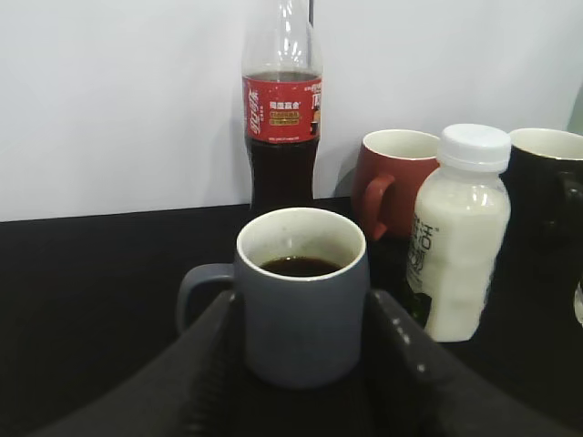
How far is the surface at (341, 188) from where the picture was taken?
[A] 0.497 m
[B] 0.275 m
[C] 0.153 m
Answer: A
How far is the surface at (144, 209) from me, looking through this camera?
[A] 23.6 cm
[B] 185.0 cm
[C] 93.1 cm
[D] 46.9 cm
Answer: D
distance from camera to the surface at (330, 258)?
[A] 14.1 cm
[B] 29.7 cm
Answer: B
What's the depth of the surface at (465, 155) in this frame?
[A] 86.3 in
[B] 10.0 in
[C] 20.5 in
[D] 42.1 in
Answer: B
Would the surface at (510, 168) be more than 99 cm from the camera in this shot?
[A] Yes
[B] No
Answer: B
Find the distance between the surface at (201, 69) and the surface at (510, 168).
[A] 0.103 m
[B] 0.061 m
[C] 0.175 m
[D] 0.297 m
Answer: D
